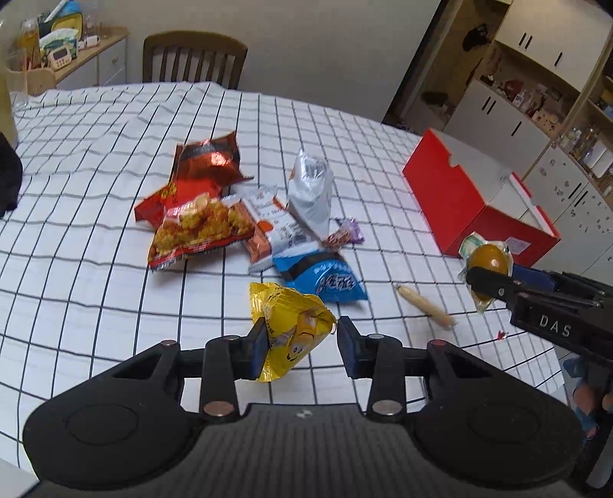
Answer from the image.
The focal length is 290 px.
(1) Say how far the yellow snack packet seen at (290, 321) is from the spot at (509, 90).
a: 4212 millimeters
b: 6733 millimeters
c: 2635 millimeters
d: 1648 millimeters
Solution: c
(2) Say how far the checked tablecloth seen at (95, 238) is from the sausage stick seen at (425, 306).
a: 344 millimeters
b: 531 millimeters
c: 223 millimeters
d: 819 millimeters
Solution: a
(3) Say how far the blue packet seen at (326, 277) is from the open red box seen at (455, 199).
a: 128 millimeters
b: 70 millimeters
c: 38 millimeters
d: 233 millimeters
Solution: d
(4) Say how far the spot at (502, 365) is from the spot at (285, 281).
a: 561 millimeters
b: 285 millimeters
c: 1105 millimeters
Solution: b
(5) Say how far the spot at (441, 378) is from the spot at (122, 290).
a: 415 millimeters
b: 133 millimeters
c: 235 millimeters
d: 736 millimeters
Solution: c
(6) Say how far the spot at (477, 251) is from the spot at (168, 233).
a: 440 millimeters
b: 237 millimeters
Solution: b
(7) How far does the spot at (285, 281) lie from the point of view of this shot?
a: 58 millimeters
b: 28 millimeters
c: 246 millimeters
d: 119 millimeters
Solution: c
